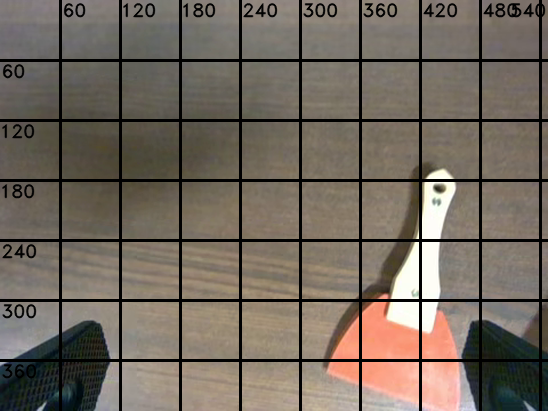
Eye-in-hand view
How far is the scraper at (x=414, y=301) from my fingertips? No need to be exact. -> 216 mm
